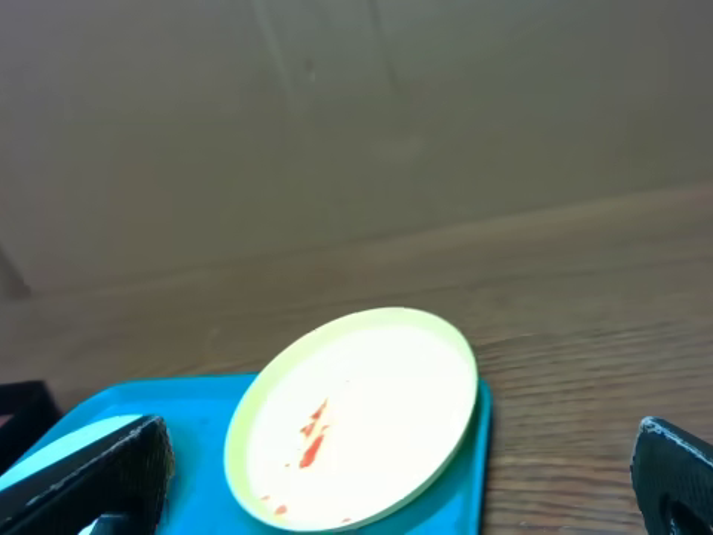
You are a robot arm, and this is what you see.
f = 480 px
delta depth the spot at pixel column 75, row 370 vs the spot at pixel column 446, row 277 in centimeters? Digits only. 10.4
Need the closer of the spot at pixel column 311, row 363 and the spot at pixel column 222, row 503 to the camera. spot at pixel column 222, row 503
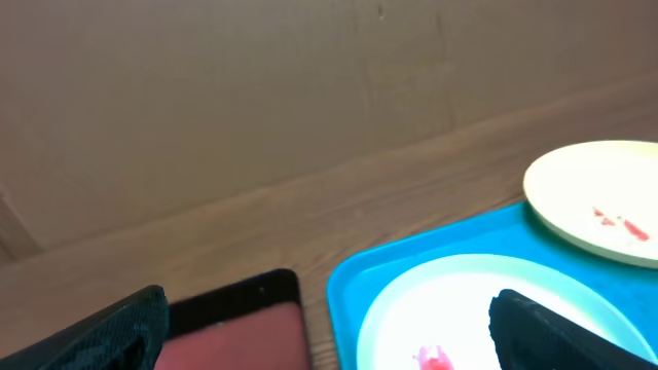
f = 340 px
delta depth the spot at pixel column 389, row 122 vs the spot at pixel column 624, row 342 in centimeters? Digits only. 41.3
